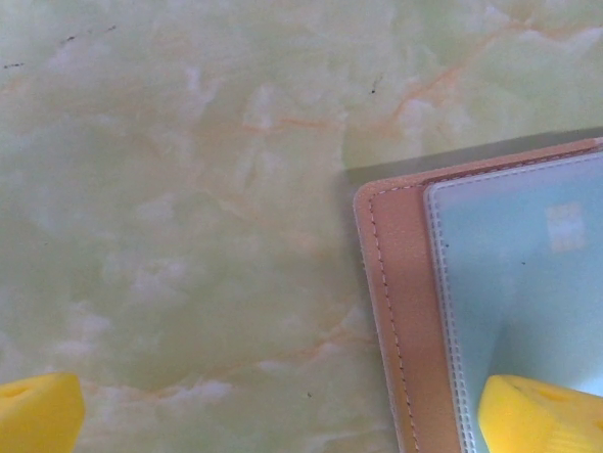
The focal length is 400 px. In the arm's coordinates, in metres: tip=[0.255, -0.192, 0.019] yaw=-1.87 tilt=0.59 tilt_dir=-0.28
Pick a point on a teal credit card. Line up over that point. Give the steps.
Teal credit card: pixel (517, 231)
Where the gripper would land: (281, 362)
Gap right in the image ≈ 0.058 m
Gap up in the image ≈ 0.033 m
Image right, in the arm's axes = (cos(yaw), sin(yaw)) = (cos(-1.87), sin(-1.87)) = (-0.295, -0.956)
Image up, in the arm's axes = (-sin(yaw), cos(yaw)) = (0.956, -0.295)
Move = gap right · image right + gap up · image up = 0.058 · (-0.295, -0.956) + 0.033 · (0.956, -0.295) = (0.014, -0.065) m
Target = tip + move = (0.255, -0.192) + (0.014, -0.065) = (0.269, -0.257) m
Distance to move = √(0.014² + (-0.065)²) = 0.066 m
Lined up before the move (within 0.02 m)? 0.066 ≥ 0.02, so no
